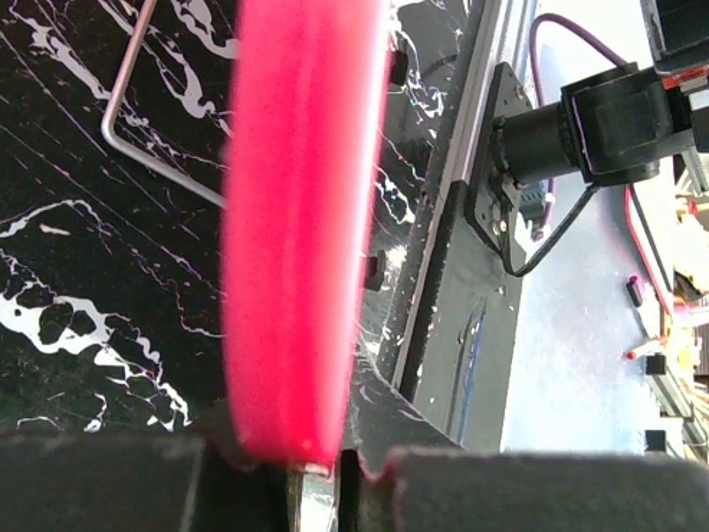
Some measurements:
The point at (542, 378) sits 21 inches from the camera.
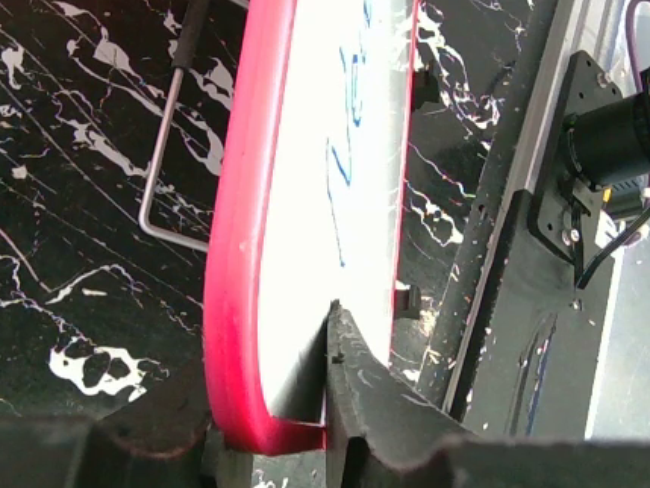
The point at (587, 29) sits 22 inches from the camera.
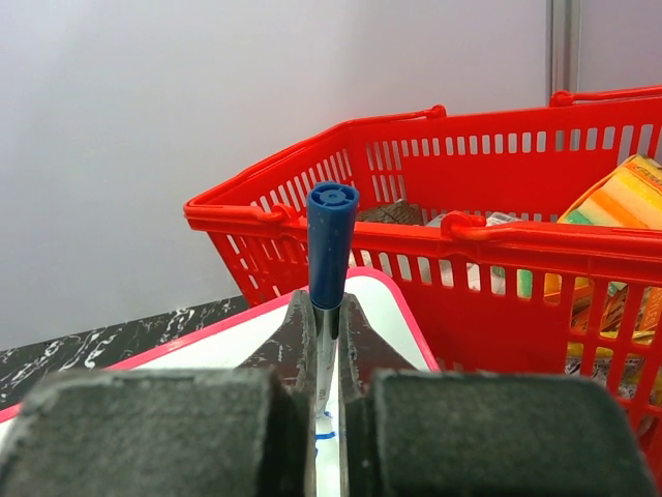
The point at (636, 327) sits 9 inches from the camera.
